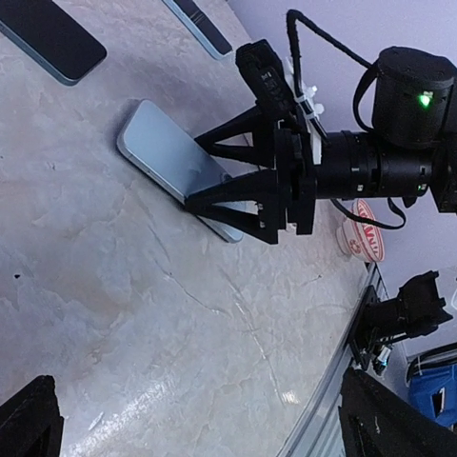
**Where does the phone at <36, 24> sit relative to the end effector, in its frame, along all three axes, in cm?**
The fingertips need to go 13.2 cm left, 14.2 cm up and 21.4 cm forward.

